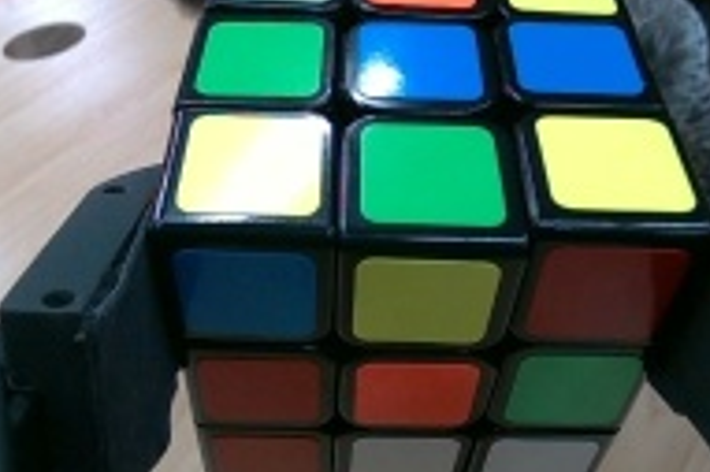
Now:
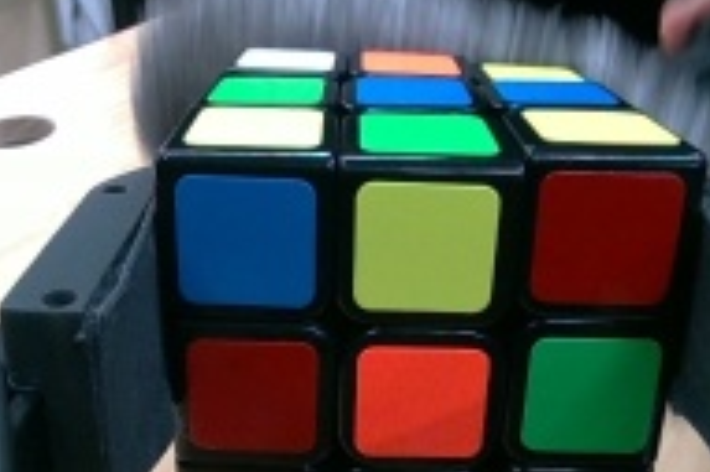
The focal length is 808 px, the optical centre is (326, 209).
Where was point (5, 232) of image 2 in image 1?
[37, 144]
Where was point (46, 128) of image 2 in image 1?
[76, 34]
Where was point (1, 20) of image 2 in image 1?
out of view
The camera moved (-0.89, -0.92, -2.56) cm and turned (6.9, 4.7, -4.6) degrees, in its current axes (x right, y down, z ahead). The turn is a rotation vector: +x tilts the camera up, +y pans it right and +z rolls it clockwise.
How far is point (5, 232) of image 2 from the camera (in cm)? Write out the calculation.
Match in image 1: (37, 144)
Lens distortion: small
Without the rotation = (37, 144) rotated by (-6.9, -4.7, 4.6) degrees = (-36, 215)
Shift in x = -36 − 5 = -41 px
Pixels from centre = -36 − 326 = -362 px
Depth = (focal length × move right − pixels from centre × move ahead) ÷ shift = (808 × (-0.89) − (-362) × (-2.56)) ÷ (-41) = (-719.12 − 926.72) ÷ (-41) = -1645.84 ÷ (-41) = 40.1 cm
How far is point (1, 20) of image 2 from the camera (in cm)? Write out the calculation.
Match in image 1: out of view, so can't triangulate
Estimated depth ≈ 191.7 cm
